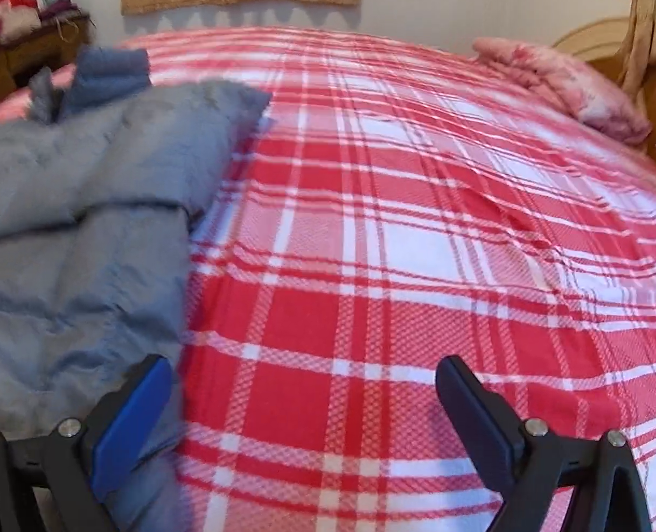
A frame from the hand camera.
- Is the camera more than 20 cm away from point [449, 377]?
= no
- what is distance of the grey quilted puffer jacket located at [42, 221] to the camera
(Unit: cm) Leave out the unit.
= 14.3
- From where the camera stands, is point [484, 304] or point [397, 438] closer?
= point [397, 438]
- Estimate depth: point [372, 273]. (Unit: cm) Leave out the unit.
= 17.8
